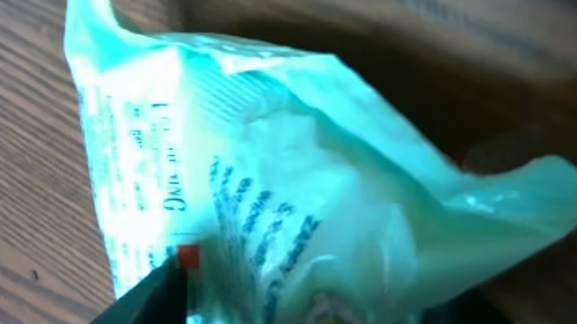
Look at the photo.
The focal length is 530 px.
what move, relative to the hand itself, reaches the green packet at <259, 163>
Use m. 0.007 to the left, 0.028 up, 0.000 back
